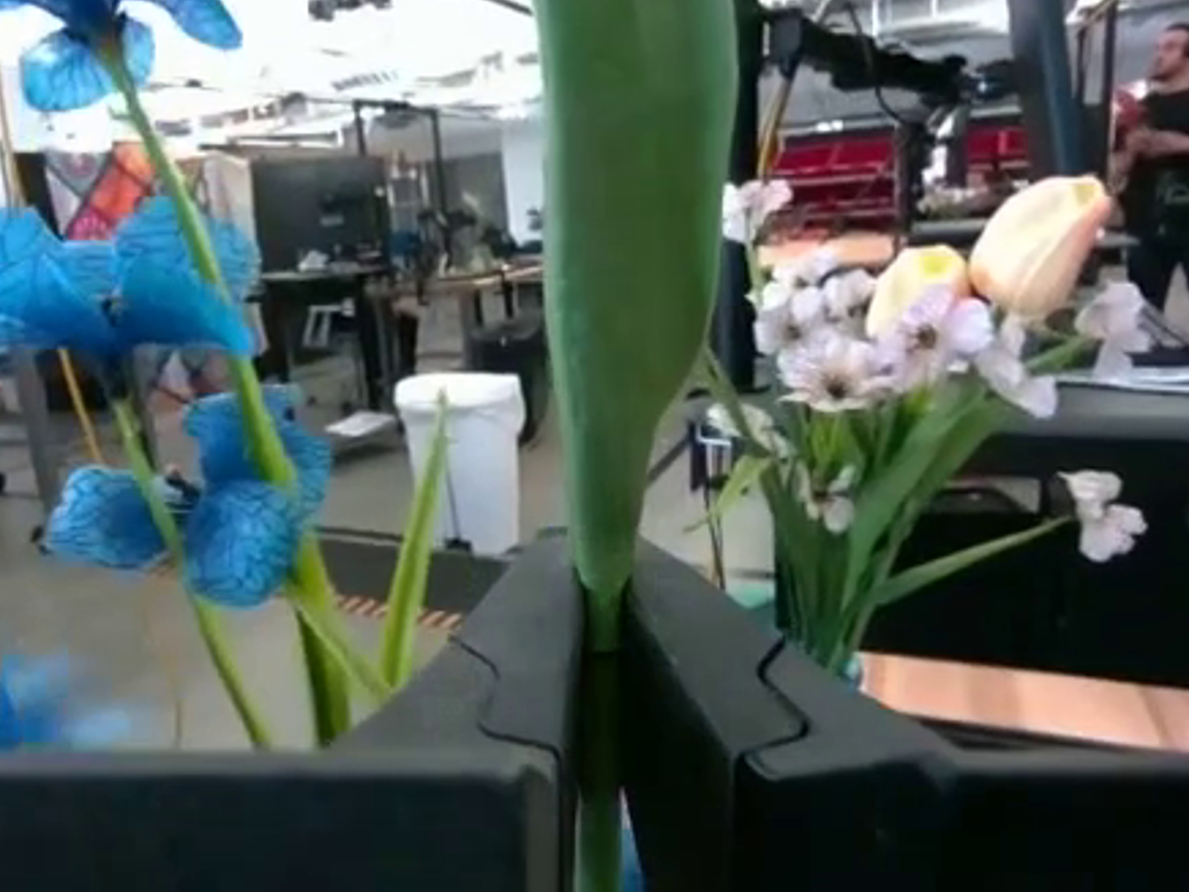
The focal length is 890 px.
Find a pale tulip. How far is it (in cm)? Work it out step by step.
Pixel: (1040, 235)
Edge pixels: (1003, 310), (1067, 177)
Size in pixels = √((1067 - 1003)² + (310 - 177)²) = 148 px
True size ≈ 4.8 cm
Distance from the camera = focal length · true size / size in pixels = 890 · 4.8 / 148 = 28.9 cm
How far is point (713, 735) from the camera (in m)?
0.063
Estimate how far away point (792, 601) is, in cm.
40.4
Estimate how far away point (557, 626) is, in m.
0.078
